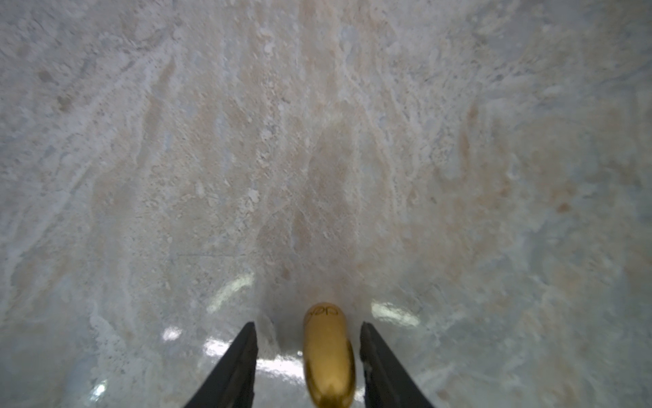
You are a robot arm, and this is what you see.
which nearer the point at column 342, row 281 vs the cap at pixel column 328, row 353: The cap at pixel column 328, row 353.
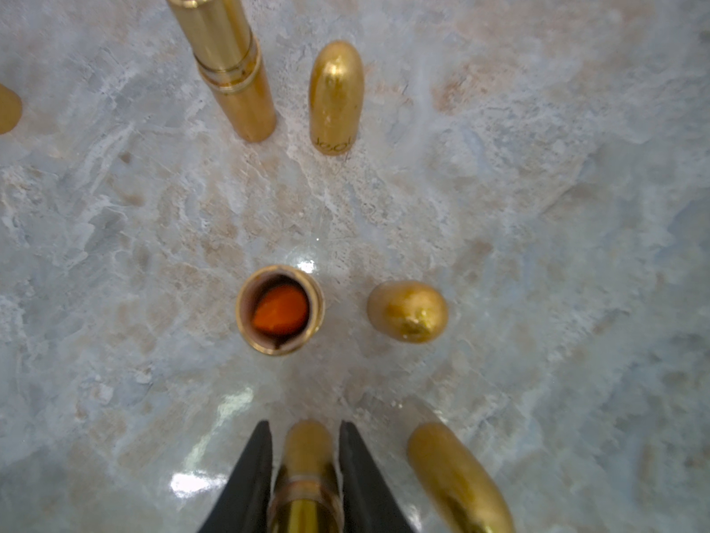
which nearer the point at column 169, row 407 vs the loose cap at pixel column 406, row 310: The loose cap at pixel column 406, row 310.
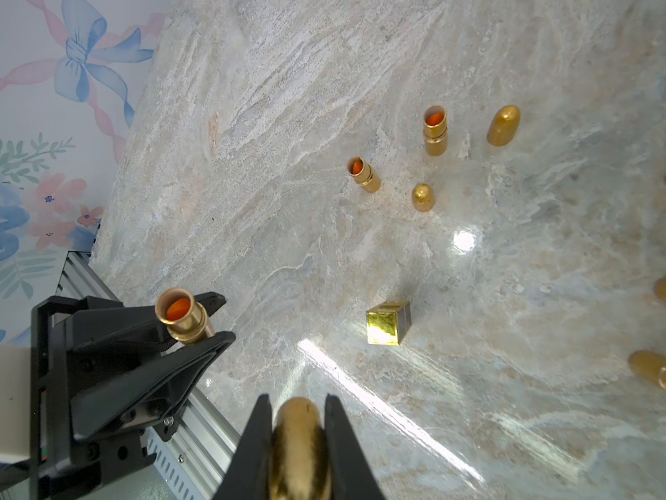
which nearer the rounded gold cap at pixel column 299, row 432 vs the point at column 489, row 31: The rounded gold cap at pixel column 299, row 432.
